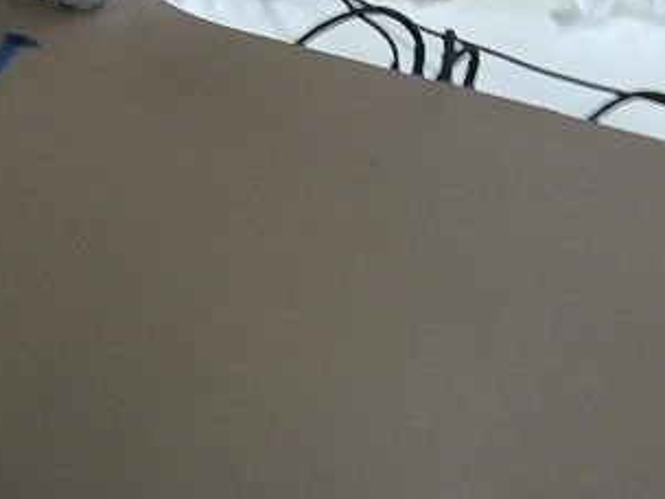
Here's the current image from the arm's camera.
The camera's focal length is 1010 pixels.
Operator: How far away from the viewer does point 423,303 sit? No need to be exact.
Robot: About 41 cm.
Operator: Is point 141,497 further away from the camera than point 213,204? (Y/N)
Robot: N.
Operator: Estimate, in the real 3D scene, the distance from point 141,497 to point 167,333. No need to be exact.
Robot: About 7 cm.
Operator: Range to point 211,191? No need to be exact.
Robot: About 43 cm.
Operator: Depth of point 434,257 from the viewer? No need to be exact.
Robot: About 43 cm.
Operator: More than 80 cm between the camera and point 414,447? (Y/N)
Robot: N.
Operator: is point 167,333 further away than 60 cm from cam
(Y/N)
Robot: N.
